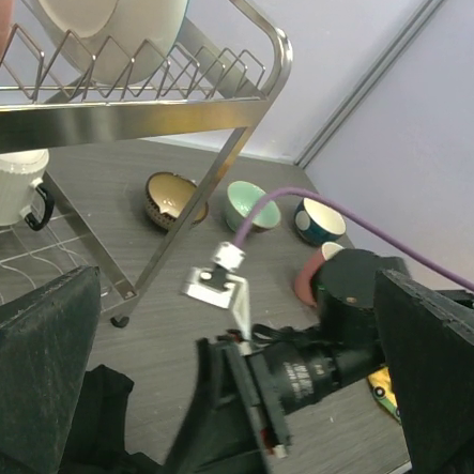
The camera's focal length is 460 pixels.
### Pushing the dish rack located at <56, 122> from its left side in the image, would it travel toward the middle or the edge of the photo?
The middle

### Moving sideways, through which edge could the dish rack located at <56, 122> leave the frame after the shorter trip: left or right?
Left

